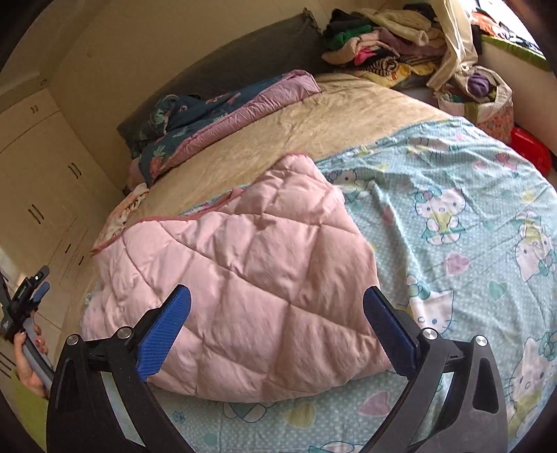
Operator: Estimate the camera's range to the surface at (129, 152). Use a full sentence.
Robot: Seen from the camera, the surface at (129, 152) lies at a depth of 1.972 meters.
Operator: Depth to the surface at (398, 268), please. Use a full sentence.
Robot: Seen from the camera, the surface at (398, 268) lies at a depth of 0.219 meters.
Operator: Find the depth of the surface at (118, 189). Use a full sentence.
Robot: The range from the camera to the surface at (118, 189) is 2.294 meters.
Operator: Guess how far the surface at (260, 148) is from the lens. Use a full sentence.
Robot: Along the camera's viewing axis, the surface at (260, 148) is 0.696 meters out.
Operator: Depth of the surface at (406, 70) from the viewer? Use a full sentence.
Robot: The z-distance from the camera to the surface at (406, 70) is 0.894 meters.
